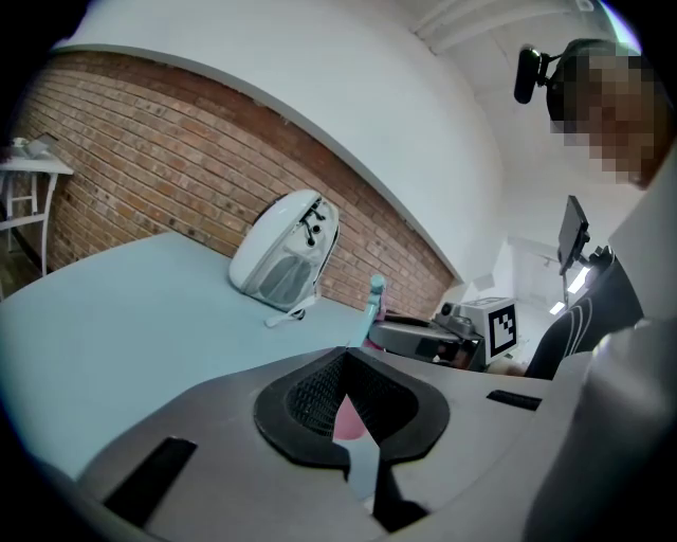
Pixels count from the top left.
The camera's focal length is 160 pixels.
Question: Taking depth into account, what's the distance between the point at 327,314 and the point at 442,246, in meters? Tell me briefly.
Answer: The 3D distance between the point at 327,314 and the point at 442,246 comes to 0.957 m.

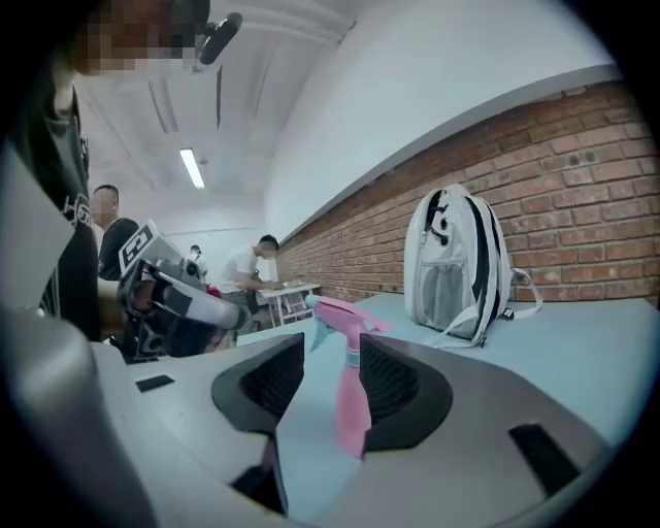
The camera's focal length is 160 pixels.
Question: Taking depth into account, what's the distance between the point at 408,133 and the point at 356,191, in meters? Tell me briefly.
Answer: The 3D distance between the point at 408,133 and the point at 356,191 comes to 0.526 m.

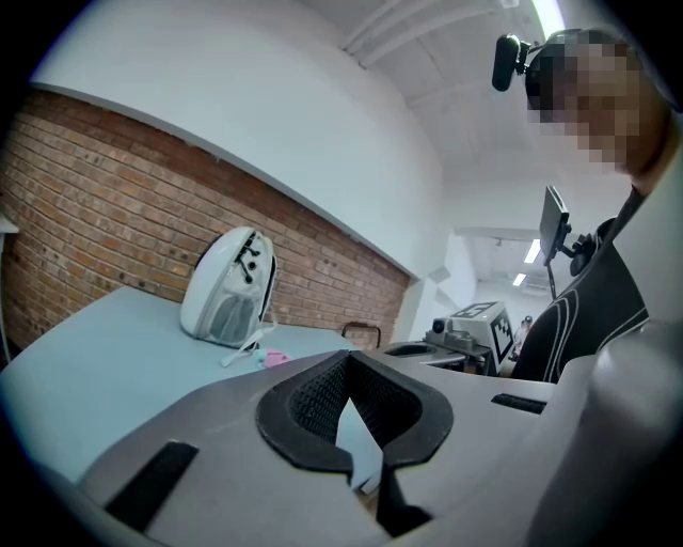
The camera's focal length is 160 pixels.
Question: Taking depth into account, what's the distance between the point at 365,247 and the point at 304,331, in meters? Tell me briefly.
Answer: The 3D distance between the point at 365,247 and the point at 304,331 comes to 0.761 m.

